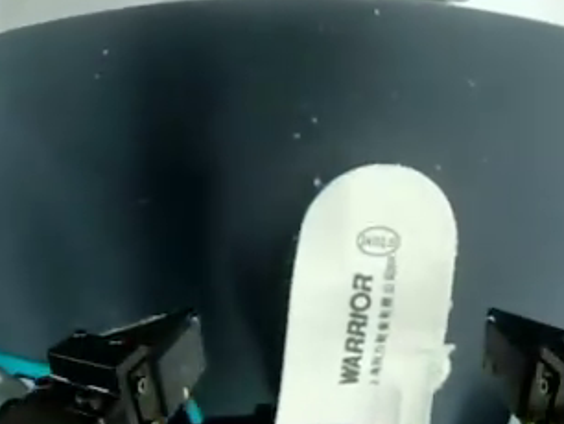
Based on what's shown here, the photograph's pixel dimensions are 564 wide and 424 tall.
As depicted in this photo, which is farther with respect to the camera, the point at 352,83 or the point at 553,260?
the point at 553,260

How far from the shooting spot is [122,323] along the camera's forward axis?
0.354m

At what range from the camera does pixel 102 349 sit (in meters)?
0.075

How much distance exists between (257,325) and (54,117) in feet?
0.863

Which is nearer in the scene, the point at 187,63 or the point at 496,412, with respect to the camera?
the point at 187,63

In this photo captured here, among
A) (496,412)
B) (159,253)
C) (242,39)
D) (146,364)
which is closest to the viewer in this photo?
(146,364)

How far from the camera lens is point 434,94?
0.290 metres

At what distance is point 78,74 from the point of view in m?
0.288

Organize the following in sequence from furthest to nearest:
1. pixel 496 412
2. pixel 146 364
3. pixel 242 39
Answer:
pixel 496 412, pixel 242 39, pixel 146 364

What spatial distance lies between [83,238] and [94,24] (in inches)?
7.40

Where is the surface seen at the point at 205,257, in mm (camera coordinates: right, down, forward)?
(-66, 39, 331)

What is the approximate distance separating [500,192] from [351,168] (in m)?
0.143

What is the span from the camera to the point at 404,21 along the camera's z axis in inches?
10.78

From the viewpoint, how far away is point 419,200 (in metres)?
0.142

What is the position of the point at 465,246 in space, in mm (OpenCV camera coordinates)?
(166, 33, 328)

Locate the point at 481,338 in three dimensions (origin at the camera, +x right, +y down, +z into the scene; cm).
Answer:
(20.6, 13.8, 35.9)

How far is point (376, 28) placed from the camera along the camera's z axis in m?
0.276

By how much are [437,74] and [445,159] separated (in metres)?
0.072

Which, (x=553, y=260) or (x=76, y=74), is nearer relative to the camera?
(x=76, y=74)

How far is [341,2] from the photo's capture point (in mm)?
271

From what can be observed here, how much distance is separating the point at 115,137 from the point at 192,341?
9.98 inches

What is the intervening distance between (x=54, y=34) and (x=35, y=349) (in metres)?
0.336

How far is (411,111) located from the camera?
0.295 meters
